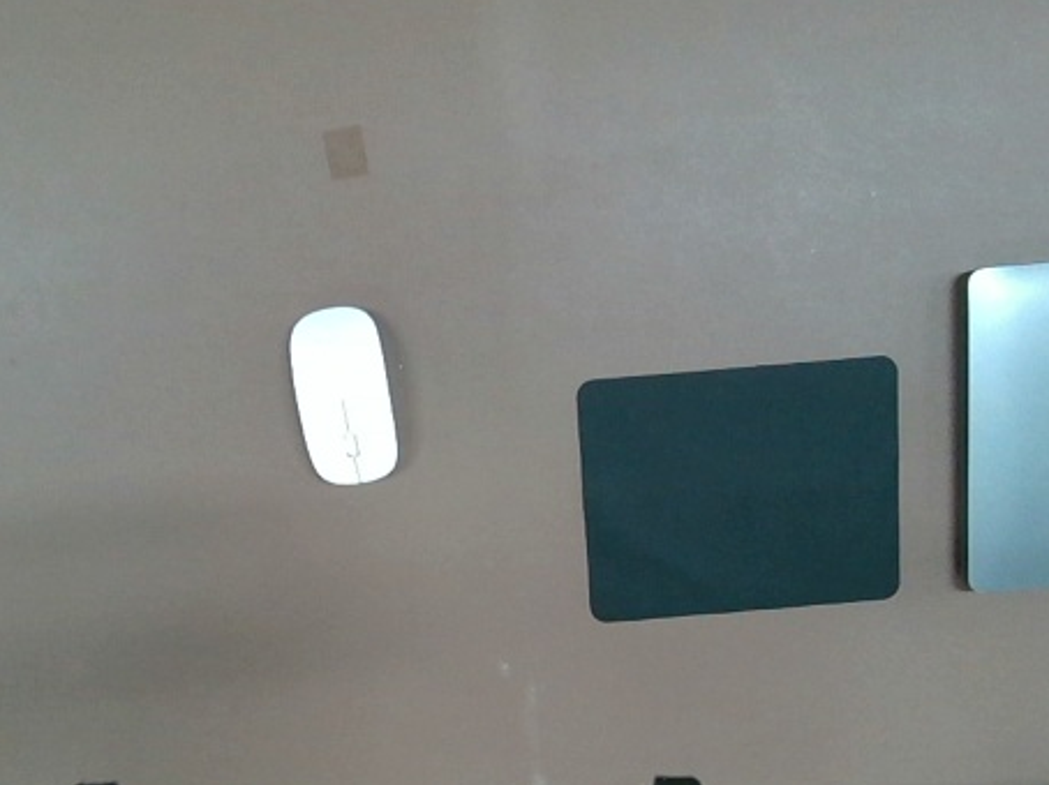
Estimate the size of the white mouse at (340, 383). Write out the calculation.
Real size ≈ 11.3 cm
Endpoints: (329, 308), (356, 483)
Size in pixels = √((356 − 329)² + (483 − 308)²) = 177 px
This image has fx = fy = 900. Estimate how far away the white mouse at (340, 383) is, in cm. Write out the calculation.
Depth = focal length × real size / size in pixels = 900 × 11.3 / 177 = 57.5 cm
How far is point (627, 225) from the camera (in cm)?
56.2
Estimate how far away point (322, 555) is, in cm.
59.5
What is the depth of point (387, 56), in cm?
54.7
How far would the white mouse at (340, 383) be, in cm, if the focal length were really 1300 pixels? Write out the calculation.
Depth = focal length × real size / size in pixels = 1300 × 11.3 / 177 = 83.0 cm
